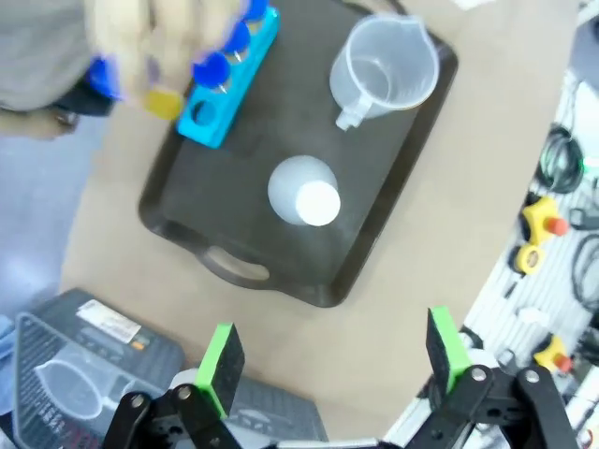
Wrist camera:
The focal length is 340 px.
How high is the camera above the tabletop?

It's 42.5 centimetres up.

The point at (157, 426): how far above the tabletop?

Its height is 34.9 centimetres.

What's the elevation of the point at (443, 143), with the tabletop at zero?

Its height is 0.0 centimetres.

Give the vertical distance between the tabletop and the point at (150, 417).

Its height is 34.8 centimetres.

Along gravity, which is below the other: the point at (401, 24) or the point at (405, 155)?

The point at (405, 155) is lower.

